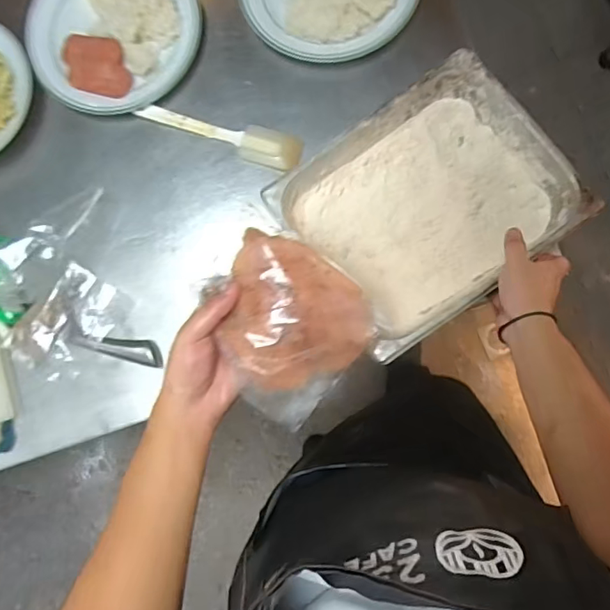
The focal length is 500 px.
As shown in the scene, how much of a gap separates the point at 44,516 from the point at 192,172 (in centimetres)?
138.2

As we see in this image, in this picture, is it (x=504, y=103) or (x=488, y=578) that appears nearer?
(x=488, y=578)

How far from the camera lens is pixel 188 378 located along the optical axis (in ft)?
1.506

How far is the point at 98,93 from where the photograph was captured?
70.4 centimetres

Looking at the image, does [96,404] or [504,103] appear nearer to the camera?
[504,103]

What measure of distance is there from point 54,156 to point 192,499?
0.530 meters

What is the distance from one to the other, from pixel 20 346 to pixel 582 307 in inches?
55.11

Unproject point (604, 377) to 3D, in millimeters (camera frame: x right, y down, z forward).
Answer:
(838, 203, 1412)

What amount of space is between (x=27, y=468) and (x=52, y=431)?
1.065m

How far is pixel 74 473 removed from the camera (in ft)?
5.177

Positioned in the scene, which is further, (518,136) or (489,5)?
(489,5)

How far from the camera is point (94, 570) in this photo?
1.308 feet

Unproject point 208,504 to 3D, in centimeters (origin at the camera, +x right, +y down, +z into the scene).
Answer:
(-28.4, 58.7, 148.7)

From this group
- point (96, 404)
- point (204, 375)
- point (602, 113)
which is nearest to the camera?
point (204, 375)

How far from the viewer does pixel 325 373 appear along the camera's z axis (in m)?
0.481

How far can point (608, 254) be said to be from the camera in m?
1.427

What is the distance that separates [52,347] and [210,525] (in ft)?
3.351

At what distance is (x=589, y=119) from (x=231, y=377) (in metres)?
1.468

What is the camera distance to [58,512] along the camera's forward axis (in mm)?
1584

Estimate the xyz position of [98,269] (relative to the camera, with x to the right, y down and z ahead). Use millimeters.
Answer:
(-279, -48, 681)

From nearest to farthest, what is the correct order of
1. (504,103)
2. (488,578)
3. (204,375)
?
(488,578), (204,375), (504,103)

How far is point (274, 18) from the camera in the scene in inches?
27.92

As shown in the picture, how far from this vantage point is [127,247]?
0.692 metres
